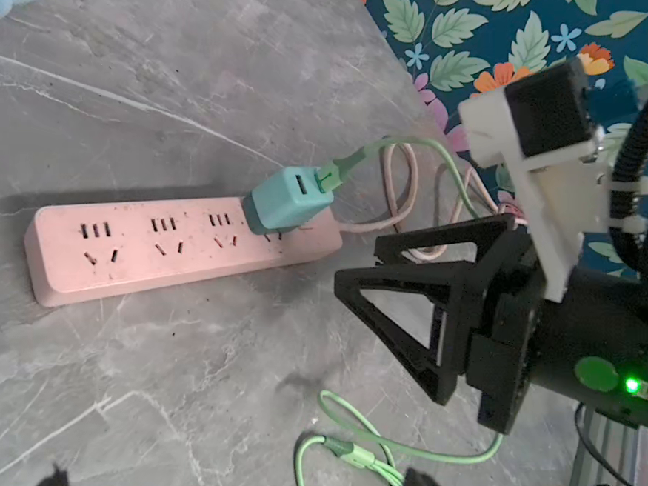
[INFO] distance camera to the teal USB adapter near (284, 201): 306 millimetres
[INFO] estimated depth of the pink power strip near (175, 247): 279 millimetres
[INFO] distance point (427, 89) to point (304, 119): 340 millimetres
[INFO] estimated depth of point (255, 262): 324 millimetres
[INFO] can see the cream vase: no
